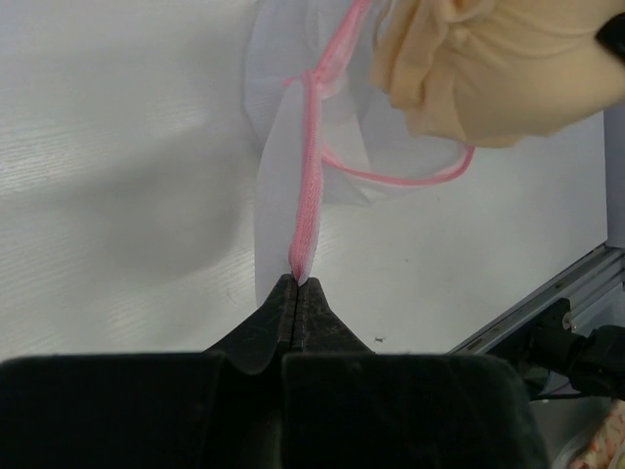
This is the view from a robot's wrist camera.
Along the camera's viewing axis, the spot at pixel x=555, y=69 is 177mm out.
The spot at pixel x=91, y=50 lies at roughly 249mm from the camera.
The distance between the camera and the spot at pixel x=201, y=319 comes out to 312mm.
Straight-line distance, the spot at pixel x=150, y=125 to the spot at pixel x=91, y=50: 57mm.
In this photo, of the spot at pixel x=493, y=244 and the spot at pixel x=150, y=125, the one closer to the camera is the spot at pixel x=150, y=125.
